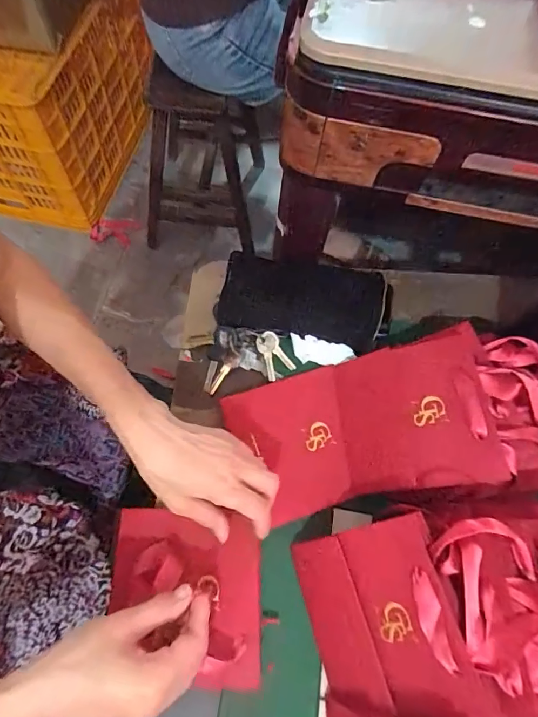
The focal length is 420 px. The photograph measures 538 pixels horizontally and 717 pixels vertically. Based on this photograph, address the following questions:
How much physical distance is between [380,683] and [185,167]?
1268 millimetres

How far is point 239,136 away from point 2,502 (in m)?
1.10

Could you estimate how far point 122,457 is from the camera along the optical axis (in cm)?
51.3

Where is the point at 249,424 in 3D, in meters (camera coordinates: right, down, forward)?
(-0.023, 0.071, 0.454)

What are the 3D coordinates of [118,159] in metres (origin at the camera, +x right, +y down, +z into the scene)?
(-0.449, -0.594, 1.184)

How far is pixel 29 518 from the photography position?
41.8 centimetres

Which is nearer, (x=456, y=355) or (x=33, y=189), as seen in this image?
(x=456, y=355)

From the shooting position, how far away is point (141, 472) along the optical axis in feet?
1.13

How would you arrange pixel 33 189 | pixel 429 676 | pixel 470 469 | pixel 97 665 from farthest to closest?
1. pixel 33 189
2. pixel 470 469
3. pixel 429 676
4. pixel 97 665

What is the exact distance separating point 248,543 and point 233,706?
5.03 inches

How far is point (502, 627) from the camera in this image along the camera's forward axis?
0.30m

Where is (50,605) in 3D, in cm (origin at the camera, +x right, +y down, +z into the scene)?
(-23.5, 26.4, 44.6)

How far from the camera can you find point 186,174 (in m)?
1.25

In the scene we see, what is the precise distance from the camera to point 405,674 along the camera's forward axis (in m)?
0.33

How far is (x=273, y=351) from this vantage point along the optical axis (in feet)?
1.60

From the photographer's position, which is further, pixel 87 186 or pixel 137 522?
pixel 87 186

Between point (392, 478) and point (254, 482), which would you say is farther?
point (392, 478)

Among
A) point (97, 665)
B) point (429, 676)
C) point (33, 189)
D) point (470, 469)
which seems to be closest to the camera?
point (97, 665)

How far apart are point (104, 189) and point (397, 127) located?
1.06 metres

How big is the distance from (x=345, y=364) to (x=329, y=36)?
303 mm

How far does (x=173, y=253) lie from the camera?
1.10 m

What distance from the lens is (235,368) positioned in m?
0.49

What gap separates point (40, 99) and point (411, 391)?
36.25 inches
